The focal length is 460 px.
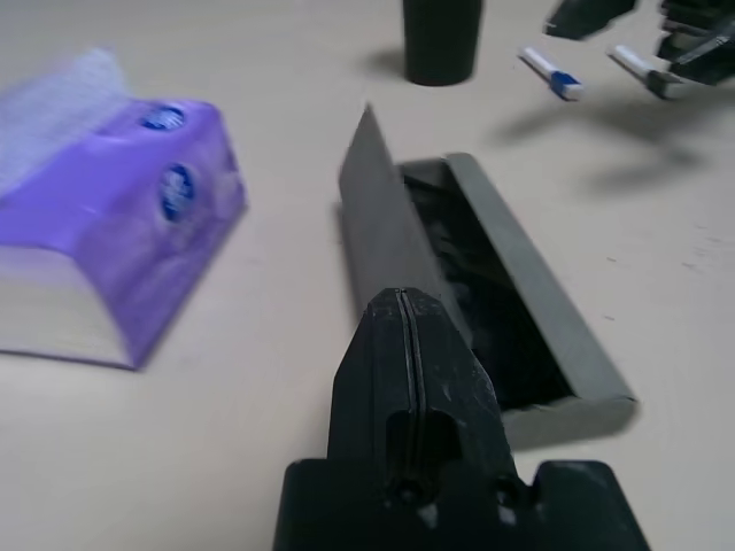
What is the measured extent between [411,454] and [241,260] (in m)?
0.172

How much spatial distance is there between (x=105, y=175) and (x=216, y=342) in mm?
79

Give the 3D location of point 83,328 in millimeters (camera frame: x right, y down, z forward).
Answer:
(-108, 21, 169)

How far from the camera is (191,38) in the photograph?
22.01 inches

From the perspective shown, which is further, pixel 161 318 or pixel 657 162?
pixel 657 162

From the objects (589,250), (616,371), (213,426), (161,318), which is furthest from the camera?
(589,250)

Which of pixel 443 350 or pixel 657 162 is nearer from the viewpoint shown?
pixel 443 350

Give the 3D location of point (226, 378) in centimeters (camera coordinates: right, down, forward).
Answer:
(-5.6, 4.1, 17.7)

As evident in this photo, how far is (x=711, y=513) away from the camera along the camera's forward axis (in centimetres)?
12.9

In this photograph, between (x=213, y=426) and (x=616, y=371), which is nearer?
(x=616, y=371)

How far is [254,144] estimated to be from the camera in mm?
328

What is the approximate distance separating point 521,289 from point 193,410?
0.129 metres

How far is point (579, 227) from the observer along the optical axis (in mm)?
230

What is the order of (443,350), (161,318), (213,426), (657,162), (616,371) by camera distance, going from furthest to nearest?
(657,162)
(161,318)
(213,426)
(616,371)
(443,350)

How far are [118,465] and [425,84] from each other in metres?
0.355

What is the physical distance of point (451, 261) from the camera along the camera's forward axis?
0.630 ft

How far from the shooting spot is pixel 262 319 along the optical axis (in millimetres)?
199

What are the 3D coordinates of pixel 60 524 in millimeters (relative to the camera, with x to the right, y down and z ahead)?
(-97, 79, 140)

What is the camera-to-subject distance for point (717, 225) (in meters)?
0.223

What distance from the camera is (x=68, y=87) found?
199 millimetres

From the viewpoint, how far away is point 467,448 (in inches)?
2.73

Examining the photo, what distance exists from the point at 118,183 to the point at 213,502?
120 mm

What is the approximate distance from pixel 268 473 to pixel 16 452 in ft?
0.307
